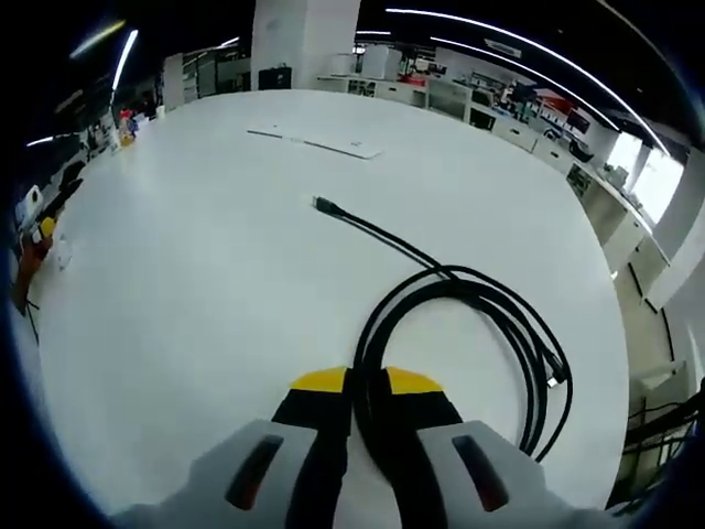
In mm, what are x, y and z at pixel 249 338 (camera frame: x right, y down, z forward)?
(-74, 44, 130)

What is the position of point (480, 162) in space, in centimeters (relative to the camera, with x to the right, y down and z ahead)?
(23.3, -21.7, 39.4)

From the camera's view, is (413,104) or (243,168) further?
(413,104)

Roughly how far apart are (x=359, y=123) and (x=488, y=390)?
1.738ft

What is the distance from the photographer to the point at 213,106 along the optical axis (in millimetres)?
711

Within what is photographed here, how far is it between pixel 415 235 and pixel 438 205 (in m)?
0.07

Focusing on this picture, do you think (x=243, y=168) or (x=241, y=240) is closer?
(x=241, y=240)

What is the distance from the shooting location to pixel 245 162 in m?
0.28

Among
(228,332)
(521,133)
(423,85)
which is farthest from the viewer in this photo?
(423,85)

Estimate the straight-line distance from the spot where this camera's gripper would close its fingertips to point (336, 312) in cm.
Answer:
4.7

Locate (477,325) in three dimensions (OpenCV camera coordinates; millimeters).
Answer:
(83, 42, 155)

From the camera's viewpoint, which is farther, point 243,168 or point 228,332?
point 243,168

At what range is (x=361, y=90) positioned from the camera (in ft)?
9.02

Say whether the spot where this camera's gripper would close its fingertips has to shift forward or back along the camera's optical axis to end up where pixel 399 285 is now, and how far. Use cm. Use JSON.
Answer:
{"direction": "forward", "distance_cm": 3.7}

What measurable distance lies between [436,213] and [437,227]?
0.03 metres

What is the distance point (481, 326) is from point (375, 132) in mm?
412

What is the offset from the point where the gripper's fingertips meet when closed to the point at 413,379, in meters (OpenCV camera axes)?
(0.010, -0.006, -0.033)

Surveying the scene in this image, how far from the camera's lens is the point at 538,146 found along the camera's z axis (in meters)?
1.41

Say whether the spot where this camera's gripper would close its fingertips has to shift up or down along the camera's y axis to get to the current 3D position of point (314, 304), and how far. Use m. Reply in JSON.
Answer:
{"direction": "up", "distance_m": 0.032}

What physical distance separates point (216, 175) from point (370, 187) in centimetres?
21.8

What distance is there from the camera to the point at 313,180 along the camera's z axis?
0.844ft

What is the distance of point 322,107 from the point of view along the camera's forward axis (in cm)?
56.4

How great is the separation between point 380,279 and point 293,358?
0.279ft

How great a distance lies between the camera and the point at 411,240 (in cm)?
20.6

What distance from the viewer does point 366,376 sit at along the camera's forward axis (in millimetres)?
116

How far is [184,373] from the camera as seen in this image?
105 mm

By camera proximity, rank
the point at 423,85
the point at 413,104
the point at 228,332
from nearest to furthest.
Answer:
the point at 228,332, the point at 413,104, the point at 423,85
